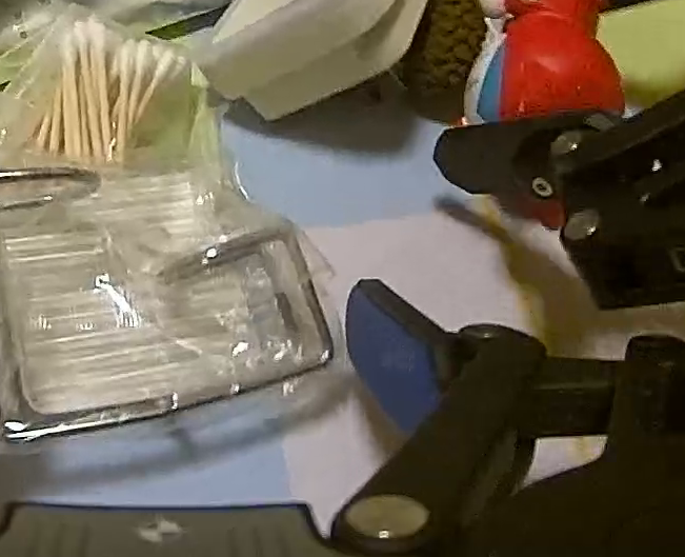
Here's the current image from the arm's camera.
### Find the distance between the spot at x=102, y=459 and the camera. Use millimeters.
~167 mm.

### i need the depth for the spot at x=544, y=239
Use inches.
~8.6 in.

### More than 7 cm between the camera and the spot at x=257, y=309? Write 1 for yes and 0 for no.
1

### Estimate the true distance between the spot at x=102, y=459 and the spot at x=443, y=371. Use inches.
~3.5 in.

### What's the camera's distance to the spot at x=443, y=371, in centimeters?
~11.3 cm.

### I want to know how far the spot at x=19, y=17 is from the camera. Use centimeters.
~20.8 cm.

